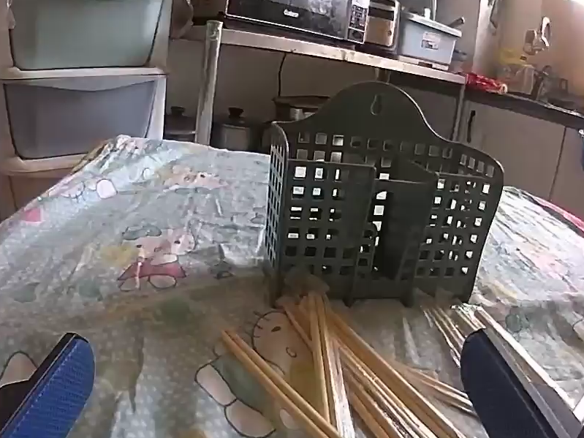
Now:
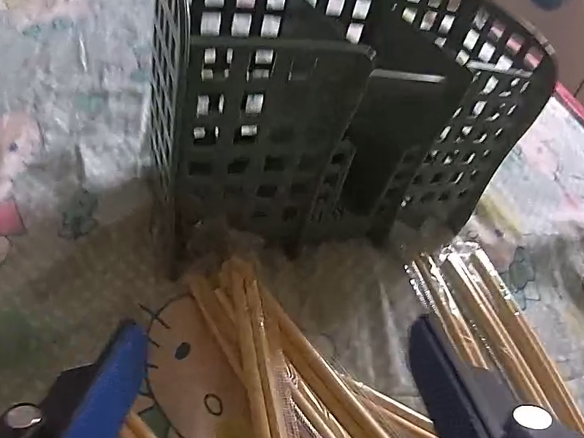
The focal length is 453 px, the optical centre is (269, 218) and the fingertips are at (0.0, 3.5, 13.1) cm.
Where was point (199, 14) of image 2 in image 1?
[294, 165]
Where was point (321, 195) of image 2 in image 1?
[361, 260]
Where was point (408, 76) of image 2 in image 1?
[402, 181]
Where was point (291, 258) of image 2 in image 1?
[347, 305]
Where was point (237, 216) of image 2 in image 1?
[312, 267]
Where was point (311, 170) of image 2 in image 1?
[353, 243]
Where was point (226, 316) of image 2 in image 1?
[303, 316]
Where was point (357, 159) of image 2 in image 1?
[382, 240]
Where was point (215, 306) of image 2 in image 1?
[297, 313]
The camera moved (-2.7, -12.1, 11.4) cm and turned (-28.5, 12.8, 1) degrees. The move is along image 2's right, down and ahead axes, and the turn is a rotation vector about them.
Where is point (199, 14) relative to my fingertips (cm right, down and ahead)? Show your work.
Same point in image 1: (294, 165)
Lens distortion: too large to triangulate
Depth ~ 17.7 cm
Right of the camera ~ -3.0 cm
Down from the camera ~ -8.7 cm
From the fingertips = (right, down, depth) - fingertips = (-3.0, -8.7, 17.7) - (0.0, 3.5, 13.1) = (-3.0, -12.2, 4.6) cm
Between the fingers? no
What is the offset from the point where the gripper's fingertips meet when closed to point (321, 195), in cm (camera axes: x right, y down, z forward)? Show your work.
Same point in image 1: (361, 260)
Lens distortion: small
With the camera's turn undone = (361, 260) rotated by (28.5, -12.8, -1) degrees = (258, 24)
Disparity in y = 24 - 195 = -171 px
Pixels from centre = 24 - 218 = -194 px
Depth = (focal length * move down - pixels from centre * move ahead) / disparity = (453 * (-12.1) - (-194) * 11.4) / (-171) = (-5481.3 - (-2211.6)) / (-171) = -3269.7 / (-171) = 19.1 cm
Right of the camera = (x - centre x) * depth / focal length = (321 - 269) * 19.1 / 453 = 2.2 cm
Down from the camera = (y - centre y) * depth / focal length = (195 - 218) * 19.1 / 453 = -1.0 cm
From the fingertips = (right, down, depth) - fingertips = (2.2, -1.0, 19.1) - (0.0, 3.5, 13.1) = (2.2, -4.5, 6.0) cm
Between the fingers? no
